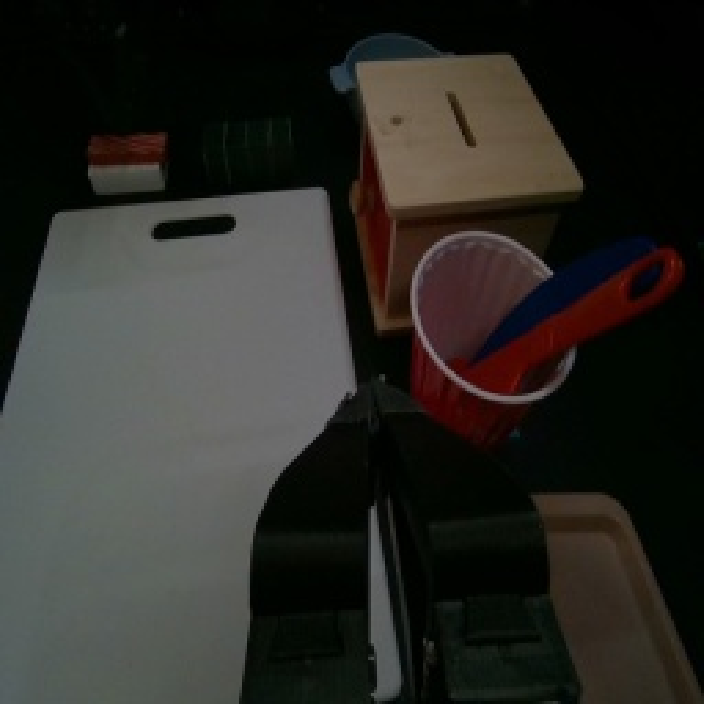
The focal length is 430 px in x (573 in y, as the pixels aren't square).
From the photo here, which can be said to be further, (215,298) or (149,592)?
(215,298)

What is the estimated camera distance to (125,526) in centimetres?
27.4

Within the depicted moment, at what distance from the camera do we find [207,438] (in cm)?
30.6

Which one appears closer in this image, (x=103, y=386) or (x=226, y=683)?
(x=226, y=683)

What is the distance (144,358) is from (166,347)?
17 mm

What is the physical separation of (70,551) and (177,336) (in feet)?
0.45

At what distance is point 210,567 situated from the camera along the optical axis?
0.26m

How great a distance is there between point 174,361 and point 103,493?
8.8 centimetres

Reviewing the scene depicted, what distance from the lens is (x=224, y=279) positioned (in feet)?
1.25

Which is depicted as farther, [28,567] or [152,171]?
[152,171]

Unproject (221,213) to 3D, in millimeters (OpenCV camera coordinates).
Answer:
(-127, -102, 420)

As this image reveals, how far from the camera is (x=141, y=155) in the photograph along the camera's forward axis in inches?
16.47

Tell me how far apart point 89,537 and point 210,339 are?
0.13 m

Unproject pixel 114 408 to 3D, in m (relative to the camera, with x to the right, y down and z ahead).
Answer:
(-0.175, 0.030, 0.316)

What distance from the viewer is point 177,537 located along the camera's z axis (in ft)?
0.89

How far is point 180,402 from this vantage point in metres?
0.32

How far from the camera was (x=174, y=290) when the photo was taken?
37.3 centimetres

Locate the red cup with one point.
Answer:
(438,394)
